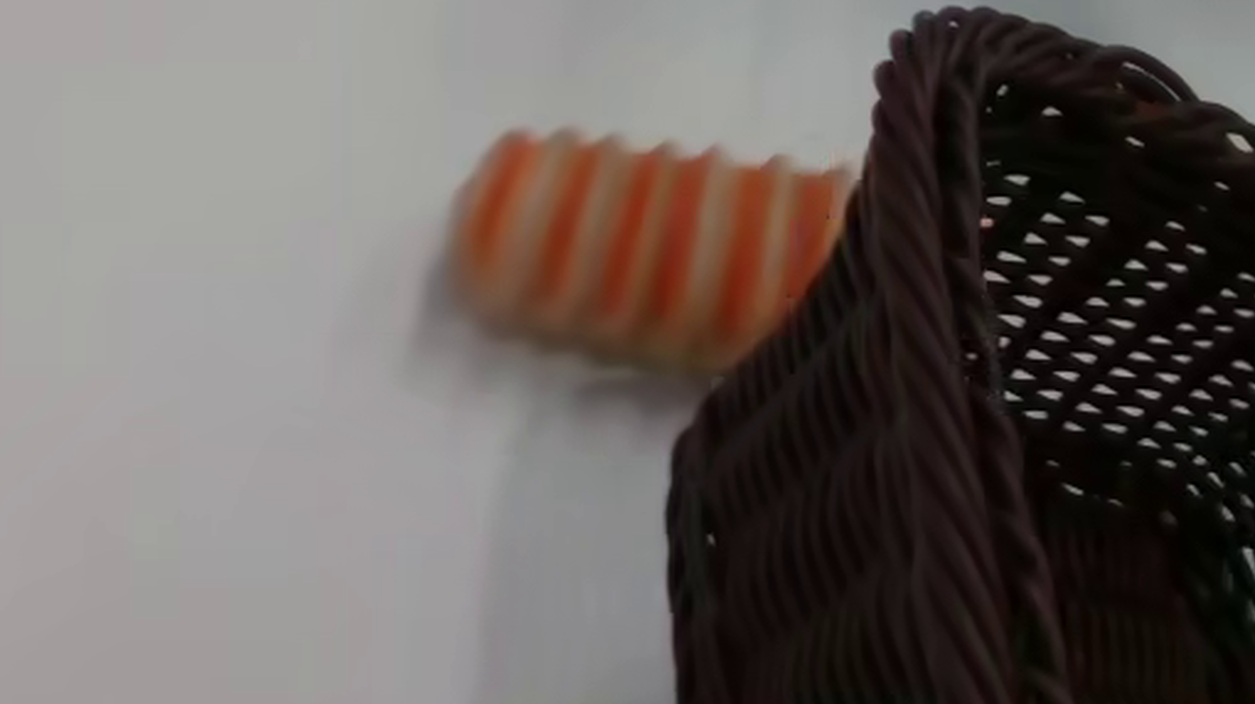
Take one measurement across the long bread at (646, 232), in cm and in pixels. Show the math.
Actual size ≈ 6.8 cm
Endpoints: (630, 363), (658, 145)
Size in the image = √((658 - 630)² + (363 - 145)²) = 220 px
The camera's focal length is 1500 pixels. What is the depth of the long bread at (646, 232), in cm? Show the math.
Depth = focal length × actual size / size in the image = 1500 × 6.8 / 220 = 46.4 cm
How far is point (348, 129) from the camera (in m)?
0.496
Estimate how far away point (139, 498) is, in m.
0.417
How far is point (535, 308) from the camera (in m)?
0.448
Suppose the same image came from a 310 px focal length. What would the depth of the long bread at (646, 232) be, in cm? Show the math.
Depth = focal length × actual size / size in the image = 310 × 6.8 / 220 = 9.6 cm
